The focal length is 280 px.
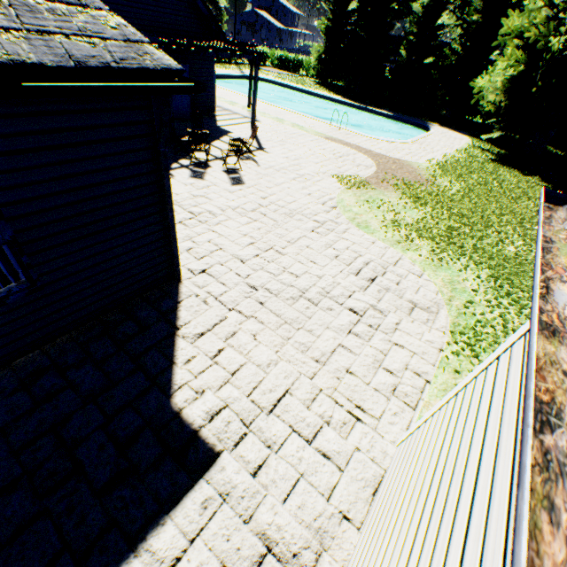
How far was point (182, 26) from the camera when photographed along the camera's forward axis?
41.3ft

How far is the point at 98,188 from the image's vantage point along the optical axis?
12.3ft

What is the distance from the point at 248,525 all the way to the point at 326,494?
955mm

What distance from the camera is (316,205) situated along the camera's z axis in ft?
30.1

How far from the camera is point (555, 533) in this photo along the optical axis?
664 millimetres

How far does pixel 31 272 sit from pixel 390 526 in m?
4.87

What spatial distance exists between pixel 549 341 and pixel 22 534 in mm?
4571

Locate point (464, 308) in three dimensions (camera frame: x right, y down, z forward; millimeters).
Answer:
(4099, 571, 6414)

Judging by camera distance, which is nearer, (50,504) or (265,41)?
(50,504)

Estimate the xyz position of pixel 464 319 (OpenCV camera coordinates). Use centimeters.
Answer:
(389, 77, 608)

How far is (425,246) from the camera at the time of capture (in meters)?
8.27

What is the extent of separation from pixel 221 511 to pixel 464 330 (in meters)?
5.34

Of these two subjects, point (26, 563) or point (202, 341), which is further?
point (202, 341)

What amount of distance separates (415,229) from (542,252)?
25.5 ft

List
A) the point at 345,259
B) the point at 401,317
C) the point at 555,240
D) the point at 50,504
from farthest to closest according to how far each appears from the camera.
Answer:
the point at 345,259 → the point at 401,317 → the point at 50,504 → the point at 555,240

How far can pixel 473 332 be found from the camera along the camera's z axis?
5.79 meters

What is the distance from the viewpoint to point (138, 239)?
4.62 meters

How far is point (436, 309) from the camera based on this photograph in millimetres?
6234

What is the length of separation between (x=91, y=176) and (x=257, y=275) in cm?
339

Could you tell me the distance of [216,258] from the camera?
21.1ft

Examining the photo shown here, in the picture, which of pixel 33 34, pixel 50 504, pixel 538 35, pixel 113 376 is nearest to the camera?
pixel 33 34

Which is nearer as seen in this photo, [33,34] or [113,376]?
[33,34]

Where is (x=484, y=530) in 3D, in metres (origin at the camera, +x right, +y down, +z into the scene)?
(1.00, 1.23, 1.41)
